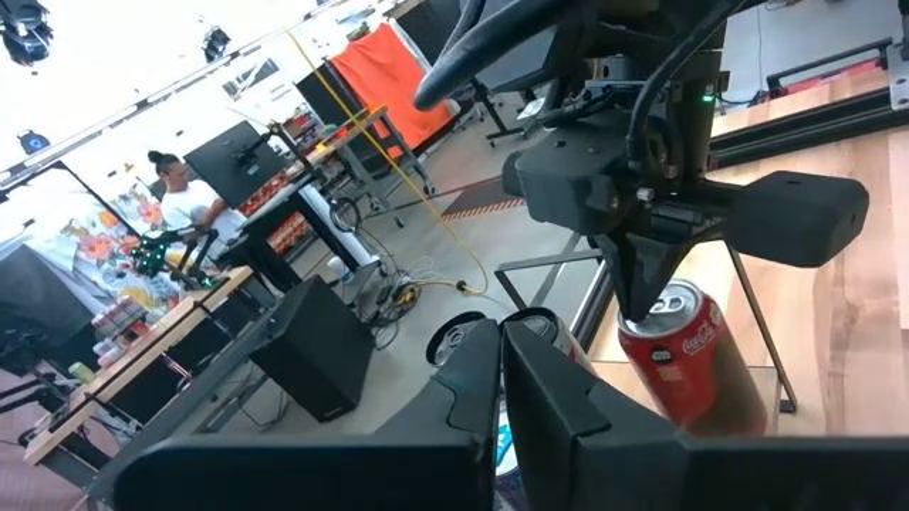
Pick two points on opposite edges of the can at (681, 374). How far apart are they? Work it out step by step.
True size ~ 6.0 cm
Edges: (649, 391), (736, 347)
Size in pixels = sqrt((736 - 649)**2 + (391 - 347)**2) = 97 px
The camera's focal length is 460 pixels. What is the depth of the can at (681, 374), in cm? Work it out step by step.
Distance from the camera = focal length * true size / size in pixels = 460 * 6.0 / 97 = 28.5 cm
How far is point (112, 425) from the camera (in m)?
2.525
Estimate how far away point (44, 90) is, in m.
3.666
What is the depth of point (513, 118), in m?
4.959
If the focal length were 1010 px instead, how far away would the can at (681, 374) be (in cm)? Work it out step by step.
Distance from the camera = focal length * true size / size in pixels = 1010 * 6.0 / 97 = 62.5 cm
